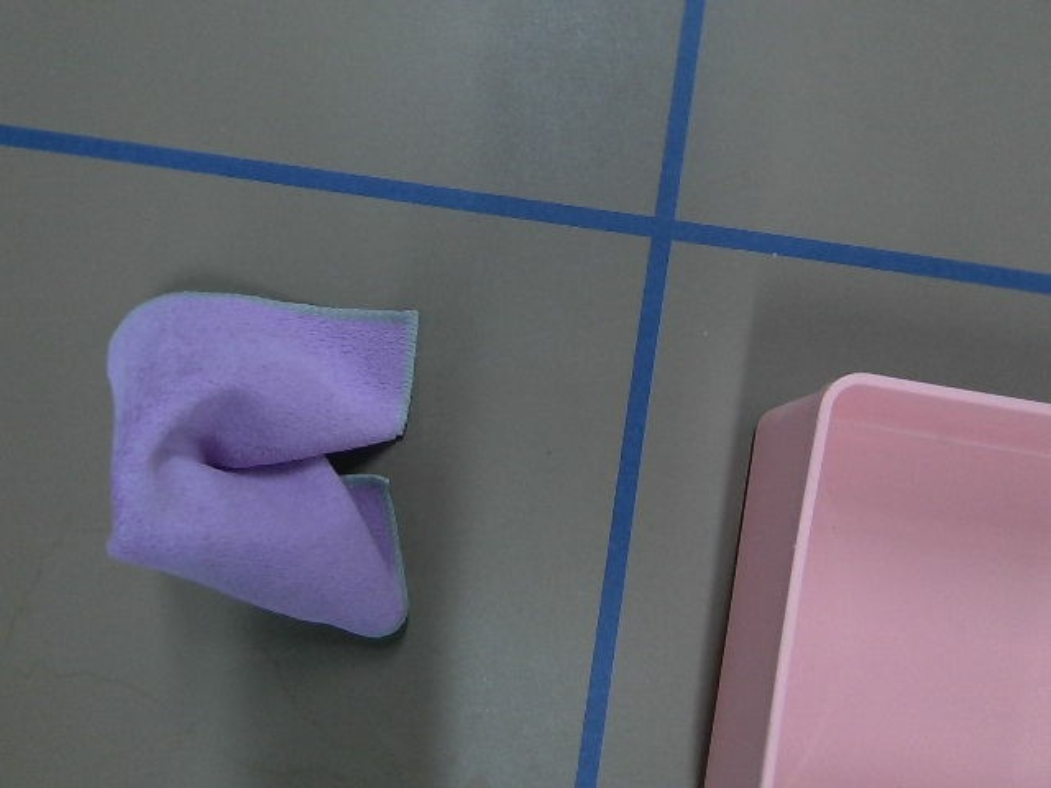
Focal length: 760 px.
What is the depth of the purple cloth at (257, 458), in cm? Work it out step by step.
True span ≈ 14.0 cm
Opposite edges: (252, 603), (264, 300)
Span in pixels = √((264 - 252)² + (603 - 300)²) = 303 px
Depth = focal length · true span / span in pixels = 760 · 14.0 / 303 = 35.1 cm
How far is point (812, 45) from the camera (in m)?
0.387
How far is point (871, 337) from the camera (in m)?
0.380
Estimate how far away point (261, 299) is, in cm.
36.2
